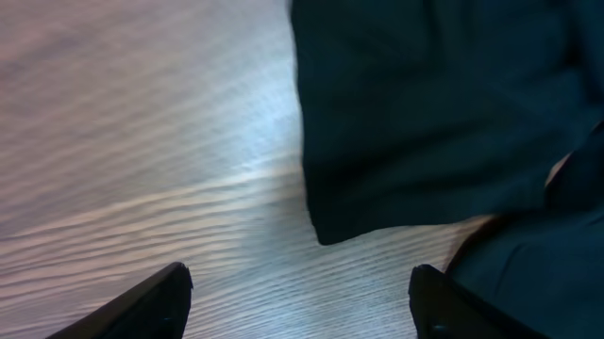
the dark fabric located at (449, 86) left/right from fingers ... Right: 3.8 inches
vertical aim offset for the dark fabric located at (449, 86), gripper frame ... Up: 1.5 inches
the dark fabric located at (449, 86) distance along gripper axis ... 5.0 inches
